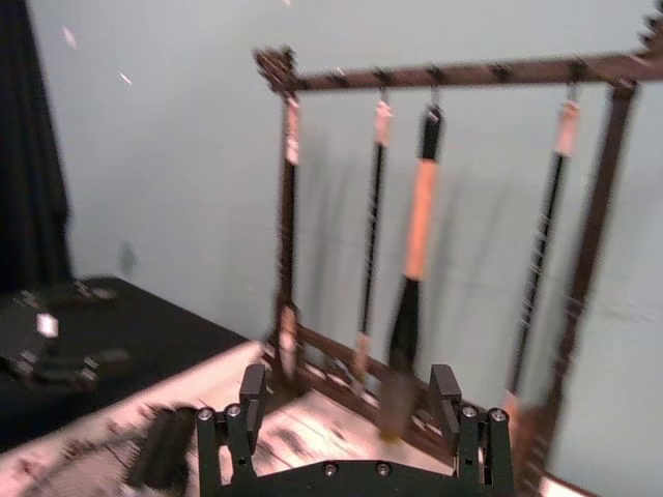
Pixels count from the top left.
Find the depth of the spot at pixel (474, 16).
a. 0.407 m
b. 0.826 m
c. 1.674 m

a. 0.407 m

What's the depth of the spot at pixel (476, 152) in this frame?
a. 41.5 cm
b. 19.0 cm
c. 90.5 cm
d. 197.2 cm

a. 41.5 cm

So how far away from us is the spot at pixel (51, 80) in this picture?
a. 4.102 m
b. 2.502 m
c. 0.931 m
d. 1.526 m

c. 0.931 m

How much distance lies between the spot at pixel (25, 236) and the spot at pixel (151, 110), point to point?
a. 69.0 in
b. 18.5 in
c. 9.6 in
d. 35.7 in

b. 18.5 in

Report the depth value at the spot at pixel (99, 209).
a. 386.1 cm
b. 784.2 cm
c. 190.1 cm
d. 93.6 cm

d. 93.6 cm

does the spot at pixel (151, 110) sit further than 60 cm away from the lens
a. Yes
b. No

a. Yes

